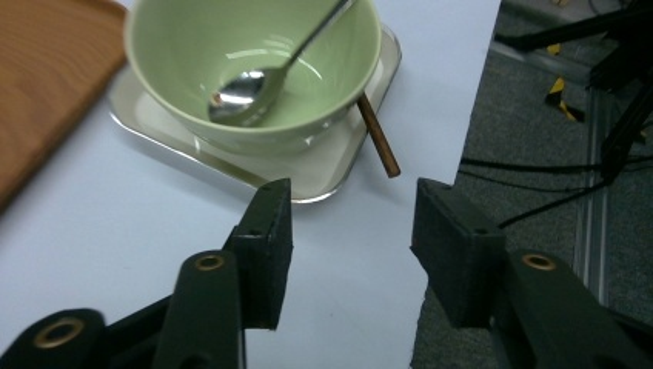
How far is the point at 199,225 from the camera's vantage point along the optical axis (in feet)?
0.616

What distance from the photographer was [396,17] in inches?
10.53

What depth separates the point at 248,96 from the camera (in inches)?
7.52

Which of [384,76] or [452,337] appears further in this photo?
[452,337]

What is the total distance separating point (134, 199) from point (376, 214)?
0.460 feet

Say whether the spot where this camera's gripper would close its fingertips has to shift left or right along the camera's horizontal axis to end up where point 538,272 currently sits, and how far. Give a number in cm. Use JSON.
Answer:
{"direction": "right", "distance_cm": 3.3}

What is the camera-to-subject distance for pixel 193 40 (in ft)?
0.629

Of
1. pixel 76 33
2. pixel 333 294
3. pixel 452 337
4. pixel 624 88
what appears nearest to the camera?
pixel 333 294

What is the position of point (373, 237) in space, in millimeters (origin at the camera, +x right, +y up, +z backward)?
(28, -31, -194)

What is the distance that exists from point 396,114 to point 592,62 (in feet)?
4.241

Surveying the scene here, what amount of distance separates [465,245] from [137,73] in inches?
5.76

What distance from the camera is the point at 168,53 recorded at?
177 millimetres

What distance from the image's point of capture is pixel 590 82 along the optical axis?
1.087 m

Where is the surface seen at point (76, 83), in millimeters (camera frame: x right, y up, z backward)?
(-159, 64, -212)

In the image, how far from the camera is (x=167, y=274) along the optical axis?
0.176 meters

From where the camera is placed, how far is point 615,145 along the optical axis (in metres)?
0.950

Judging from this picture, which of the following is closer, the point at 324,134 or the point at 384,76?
the point at 324,134

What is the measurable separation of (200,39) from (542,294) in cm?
20.6

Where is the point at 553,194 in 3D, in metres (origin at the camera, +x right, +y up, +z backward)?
(0.641, -0.029, -0.933)

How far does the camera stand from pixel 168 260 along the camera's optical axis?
17.8 cm

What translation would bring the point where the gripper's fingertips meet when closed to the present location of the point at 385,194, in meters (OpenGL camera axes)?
(0.028, 0.000, -0.094)

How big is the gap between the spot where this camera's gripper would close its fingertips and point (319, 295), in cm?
8.6

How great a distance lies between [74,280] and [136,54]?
0.118m

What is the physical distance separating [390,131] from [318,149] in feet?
0.170

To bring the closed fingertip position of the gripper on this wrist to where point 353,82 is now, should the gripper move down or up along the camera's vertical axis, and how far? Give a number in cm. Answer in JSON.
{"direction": "up", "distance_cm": 6.1}

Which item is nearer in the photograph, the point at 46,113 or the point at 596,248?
the point at 46,113

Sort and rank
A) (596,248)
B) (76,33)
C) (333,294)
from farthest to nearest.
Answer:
(596,248) > (76,33) > (333,294)
